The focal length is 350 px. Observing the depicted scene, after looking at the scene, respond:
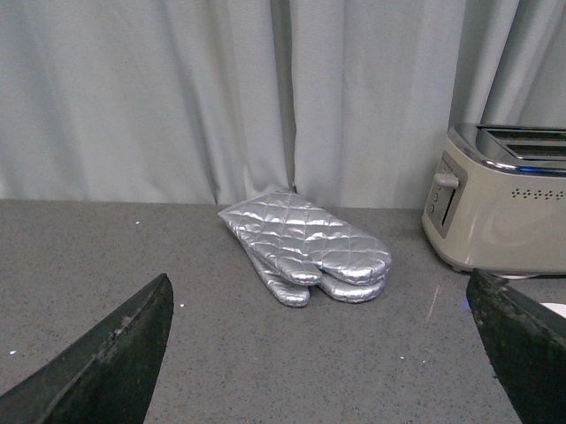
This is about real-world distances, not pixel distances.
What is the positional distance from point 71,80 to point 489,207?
0.659m

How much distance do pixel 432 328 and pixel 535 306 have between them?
40.4cm

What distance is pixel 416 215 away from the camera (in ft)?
2.201

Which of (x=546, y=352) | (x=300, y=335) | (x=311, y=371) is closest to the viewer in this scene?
(x=546, y=352)

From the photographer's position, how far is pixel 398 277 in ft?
1.714

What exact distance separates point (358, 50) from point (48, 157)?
57.5 centimetres

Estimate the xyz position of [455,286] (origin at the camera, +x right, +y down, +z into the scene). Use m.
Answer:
(0.251, 0.101, 0.508)

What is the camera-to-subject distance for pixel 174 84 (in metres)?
0.565

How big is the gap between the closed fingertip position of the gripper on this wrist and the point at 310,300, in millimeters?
391

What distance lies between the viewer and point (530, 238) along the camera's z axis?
0.474 m

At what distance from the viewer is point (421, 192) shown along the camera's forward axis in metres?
0.662

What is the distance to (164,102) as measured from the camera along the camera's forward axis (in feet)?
1.911

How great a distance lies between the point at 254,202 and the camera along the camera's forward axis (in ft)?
2.059

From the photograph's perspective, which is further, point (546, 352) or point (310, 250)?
point (310, 250)

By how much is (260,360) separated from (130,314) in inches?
13.67

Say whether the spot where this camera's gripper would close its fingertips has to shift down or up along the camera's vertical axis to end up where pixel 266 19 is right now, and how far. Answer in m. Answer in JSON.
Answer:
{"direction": "up", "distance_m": 0.303}

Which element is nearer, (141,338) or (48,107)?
(141,338)

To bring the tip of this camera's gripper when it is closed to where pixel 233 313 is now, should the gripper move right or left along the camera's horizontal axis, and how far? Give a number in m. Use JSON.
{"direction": "left", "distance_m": 0.074}

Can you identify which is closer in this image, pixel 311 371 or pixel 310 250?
pixel 311 371

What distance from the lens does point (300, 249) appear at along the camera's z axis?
0.526 meters

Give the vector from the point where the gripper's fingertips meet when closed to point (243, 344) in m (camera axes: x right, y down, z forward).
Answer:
(-0.056, 0.131, 0.314)

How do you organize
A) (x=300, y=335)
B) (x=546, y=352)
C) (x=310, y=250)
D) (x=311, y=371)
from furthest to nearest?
(x=310, y=250), (x=300, y=335), (x=311, y=371), (x=546, y=352)

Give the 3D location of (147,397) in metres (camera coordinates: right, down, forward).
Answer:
(-0.033, 0.043, 0.084)

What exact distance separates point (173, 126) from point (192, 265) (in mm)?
245

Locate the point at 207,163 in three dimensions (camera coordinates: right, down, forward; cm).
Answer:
(-14.0, -10.0, 65.9)

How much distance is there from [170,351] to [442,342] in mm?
323

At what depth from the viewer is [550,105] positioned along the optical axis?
0.595 meters
